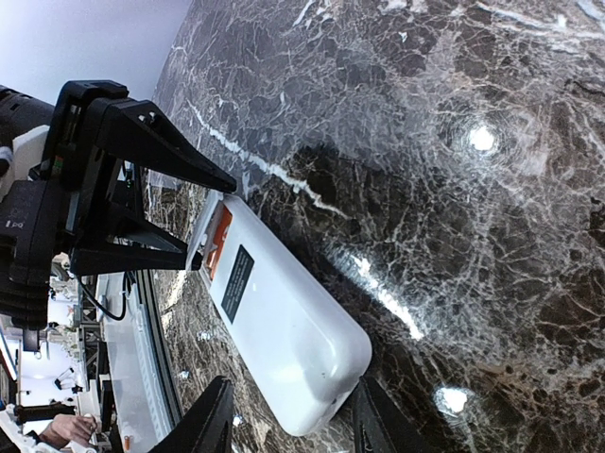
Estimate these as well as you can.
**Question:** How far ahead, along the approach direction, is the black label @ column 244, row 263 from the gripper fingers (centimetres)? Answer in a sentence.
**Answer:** Ignoring sideways offset, the black label @ column 244, row 263 is ahead of the fingertips along the tool axis by 6.6 centimetres.

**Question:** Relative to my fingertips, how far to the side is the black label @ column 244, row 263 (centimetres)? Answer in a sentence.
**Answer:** Centering the tool tip on the black label @ column 244, row 263 calls for a sideways translation of 2.4 centimetres to the left.

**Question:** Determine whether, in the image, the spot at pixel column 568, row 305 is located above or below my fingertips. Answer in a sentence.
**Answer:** The spot at pixel column 568, row 305 appears above the fingertips in the image.

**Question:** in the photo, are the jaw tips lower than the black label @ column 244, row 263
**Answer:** Yes.

